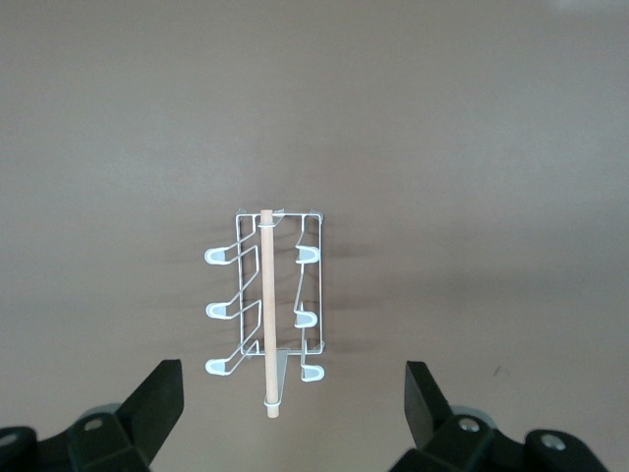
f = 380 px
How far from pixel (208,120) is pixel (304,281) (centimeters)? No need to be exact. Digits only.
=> 29
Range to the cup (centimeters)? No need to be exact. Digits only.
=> Cup not visible.
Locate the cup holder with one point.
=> (307,320)
